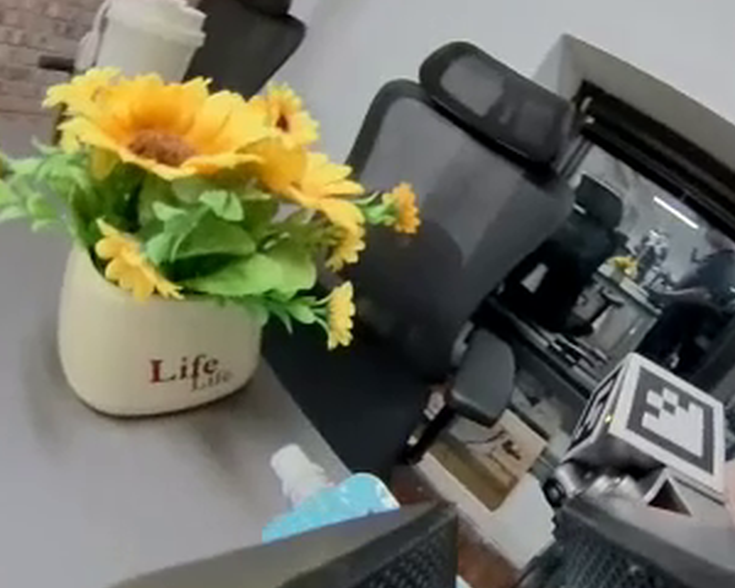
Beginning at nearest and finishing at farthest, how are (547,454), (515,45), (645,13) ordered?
1. (645,13)
2. (515,45)
3. (547,454)

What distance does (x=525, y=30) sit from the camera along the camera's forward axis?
0.861m

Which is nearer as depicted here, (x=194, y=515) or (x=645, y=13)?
(x=194, y=515)

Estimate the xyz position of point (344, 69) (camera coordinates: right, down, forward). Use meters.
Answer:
(-0.131, -0.829, 1.323)

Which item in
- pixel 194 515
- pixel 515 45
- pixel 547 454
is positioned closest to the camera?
pixel 194 515

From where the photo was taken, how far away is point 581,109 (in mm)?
938

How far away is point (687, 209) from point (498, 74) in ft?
2.280

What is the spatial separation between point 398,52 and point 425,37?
4.29 inches

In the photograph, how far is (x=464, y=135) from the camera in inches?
28.75

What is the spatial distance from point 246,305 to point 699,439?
0.776 ft

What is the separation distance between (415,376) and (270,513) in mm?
645

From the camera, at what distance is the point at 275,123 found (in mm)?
167

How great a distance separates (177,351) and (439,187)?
65.7cm

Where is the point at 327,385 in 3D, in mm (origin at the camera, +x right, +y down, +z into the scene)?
(-76, 163, 675)

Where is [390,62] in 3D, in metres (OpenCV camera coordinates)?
(0.033, -0.787, 1.181)

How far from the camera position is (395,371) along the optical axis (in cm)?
80.6

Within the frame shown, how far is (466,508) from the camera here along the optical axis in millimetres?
998

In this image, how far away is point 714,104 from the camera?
0.548m

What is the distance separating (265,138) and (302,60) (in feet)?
5.343

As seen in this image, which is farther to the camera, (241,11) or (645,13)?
(241,11)

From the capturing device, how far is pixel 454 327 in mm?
749

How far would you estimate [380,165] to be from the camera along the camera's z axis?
80.1 cm
